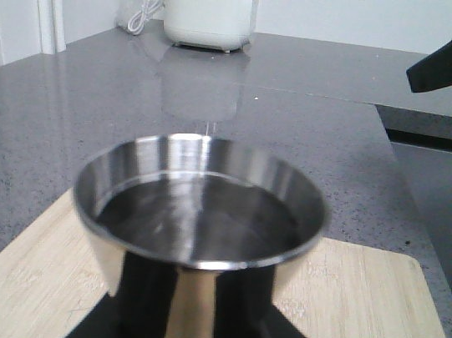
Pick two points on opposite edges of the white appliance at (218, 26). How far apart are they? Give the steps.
Physical size ≈ 20.5 cm
Endpoints: (164, 26), (254, 26)
Size in pixels = 254 - 164 = 90 px
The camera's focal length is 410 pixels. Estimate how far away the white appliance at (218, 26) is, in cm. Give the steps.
Distance from the camera = focal length * physical size / size in pixels = 410 * 20.5 / 90 = 93.4 cm
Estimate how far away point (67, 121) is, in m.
0.523
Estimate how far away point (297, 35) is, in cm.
120.5
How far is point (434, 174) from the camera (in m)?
0.637
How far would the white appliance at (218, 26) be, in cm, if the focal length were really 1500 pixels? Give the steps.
Distance from the camera = focal length * physical size / size in pixels = 1500 * 20.5 / 90 = 341.7 cm
